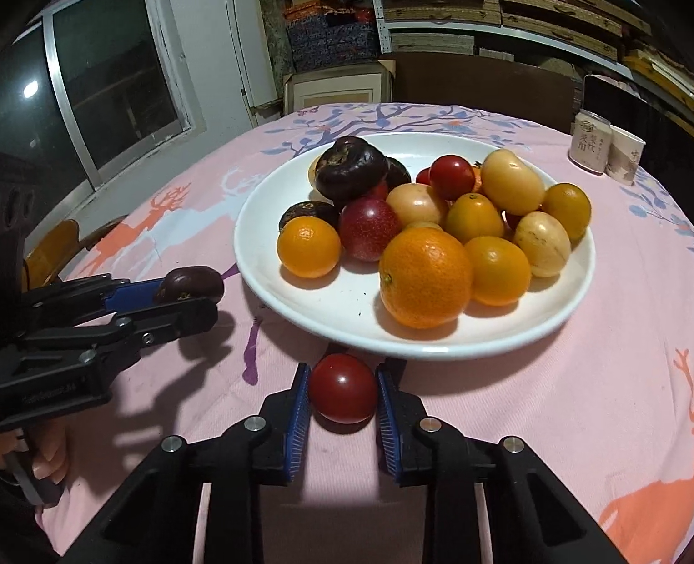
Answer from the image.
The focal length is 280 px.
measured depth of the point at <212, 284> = 0.130m.
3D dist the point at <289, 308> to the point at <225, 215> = 0.194m.
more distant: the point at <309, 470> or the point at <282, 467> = The point at <309, 470>.
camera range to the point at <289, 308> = 0.121m.
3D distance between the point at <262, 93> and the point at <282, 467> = 1.721m.
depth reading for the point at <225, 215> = 0.266m.
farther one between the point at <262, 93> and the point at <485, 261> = The point at <262, 93>.
